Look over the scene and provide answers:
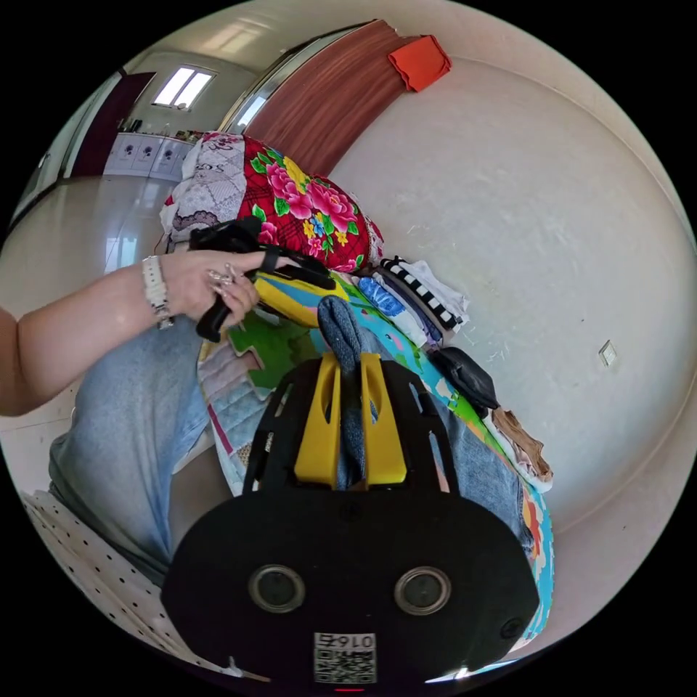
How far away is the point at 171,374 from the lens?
0.25m

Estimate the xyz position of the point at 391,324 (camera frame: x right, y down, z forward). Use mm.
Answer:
(186, -146, 933)

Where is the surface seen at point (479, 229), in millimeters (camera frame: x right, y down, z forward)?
(778, -771, 958)

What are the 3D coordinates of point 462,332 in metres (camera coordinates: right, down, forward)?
(0.679, -0.148, 1.147)

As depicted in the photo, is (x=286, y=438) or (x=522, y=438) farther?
(x=522, y=438)

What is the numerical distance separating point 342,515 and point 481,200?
1549 millimetres

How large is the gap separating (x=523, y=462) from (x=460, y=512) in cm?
104.1

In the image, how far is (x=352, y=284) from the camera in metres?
1.02

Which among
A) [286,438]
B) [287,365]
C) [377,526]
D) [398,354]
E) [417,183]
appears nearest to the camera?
[377,526]

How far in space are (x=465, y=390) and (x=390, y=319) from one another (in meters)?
0.47

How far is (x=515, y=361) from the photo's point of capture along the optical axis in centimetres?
99.6

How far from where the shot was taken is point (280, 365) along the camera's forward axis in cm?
34.6

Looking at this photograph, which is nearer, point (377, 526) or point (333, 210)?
point (377, 526)

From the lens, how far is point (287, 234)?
64.7cm

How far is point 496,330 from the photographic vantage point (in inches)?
40.83

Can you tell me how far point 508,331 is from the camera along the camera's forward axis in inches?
39.26

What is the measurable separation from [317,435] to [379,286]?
0.97 m

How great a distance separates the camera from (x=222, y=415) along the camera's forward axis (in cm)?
26.6

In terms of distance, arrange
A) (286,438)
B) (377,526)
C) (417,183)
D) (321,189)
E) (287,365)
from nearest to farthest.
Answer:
(377,526) < (286,438) < (287,365) < (321,189) < (417,183)

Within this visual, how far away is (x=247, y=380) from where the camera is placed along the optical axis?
0.29 metres

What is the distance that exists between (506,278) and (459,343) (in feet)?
1.62

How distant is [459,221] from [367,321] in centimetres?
97.5

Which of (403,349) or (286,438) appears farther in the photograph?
(403,349)
